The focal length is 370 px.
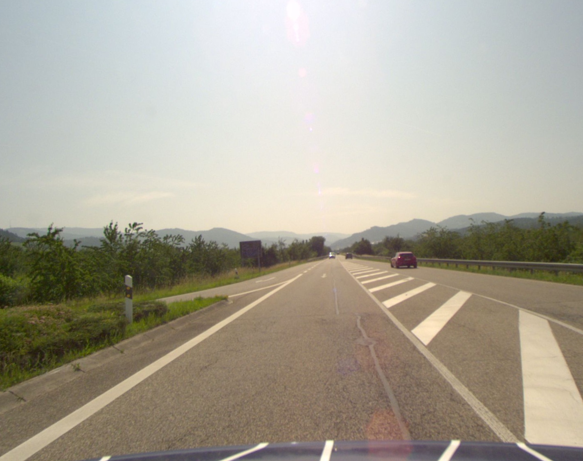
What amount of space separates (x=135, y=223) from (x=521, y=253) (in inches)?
1253

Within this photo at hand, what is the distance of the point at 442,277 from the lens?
2387cm

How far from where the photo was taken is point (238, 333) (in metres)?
8.34

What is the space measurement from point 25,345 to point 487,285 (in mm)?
17412

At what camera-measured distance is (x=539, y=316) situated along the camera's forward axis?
8287 mm

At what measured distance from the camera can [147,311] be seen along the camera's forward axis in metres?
8.83

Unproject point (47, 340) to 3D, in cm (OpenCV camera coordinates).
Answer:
(-382, 176, 628)

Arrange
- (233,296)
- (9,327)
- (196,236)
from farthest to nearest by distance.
1. (196,236)
2. (233,296)
3. (9,327)

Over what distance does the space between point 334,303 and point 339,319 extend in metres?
2.56

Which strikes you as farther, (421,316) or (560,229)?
(560,229)

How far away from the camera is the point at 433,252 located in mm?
54145

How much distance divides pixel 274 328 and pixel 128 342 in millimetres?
2957

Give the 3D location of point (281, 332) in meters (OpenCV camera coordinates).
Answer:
(-0.18, 2.22, 8.01)

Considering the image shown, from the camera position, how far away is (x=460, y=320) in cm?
842

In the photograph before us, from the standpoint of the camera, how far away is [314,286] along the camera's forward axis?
62.6 feet

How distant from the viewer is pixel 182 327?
9096 mm

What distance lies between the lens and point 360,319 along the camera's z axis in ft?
31.1

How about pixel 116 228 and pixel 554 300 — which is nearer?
pixel 554 300

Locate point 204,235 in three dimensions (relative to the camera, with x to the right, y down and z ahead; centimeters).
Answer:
(-1307, 86, 5966)

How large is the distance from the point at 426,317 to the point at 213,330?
5.29 meters

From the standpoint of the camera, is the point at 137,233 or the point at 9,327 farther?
the point at 137,233

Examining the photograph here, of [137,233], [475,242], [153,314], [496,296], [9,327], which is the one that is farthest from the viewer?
[475,242]

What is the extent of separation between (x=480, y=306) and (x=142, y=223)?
91.9ft
